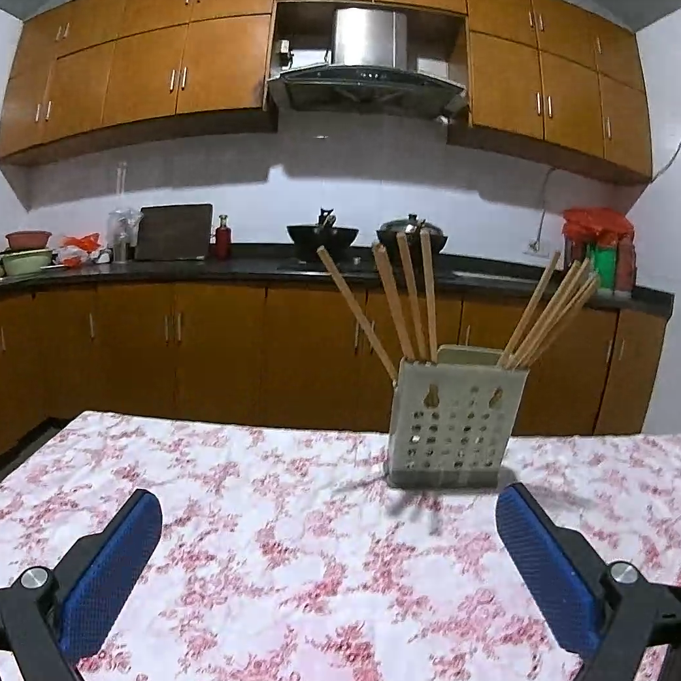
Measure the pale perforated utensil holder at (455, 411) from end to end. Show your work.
True size ~ 15.8 cm
Edge pixels: (449, 488), (464, 347)
Size in the image = sqrt((464 - 449)**2 + (488 - 347)**2) = 142 px
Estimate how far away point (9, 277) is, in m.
1.592
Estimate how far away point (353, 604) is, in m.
0.267
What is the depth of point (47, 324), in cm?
154.3
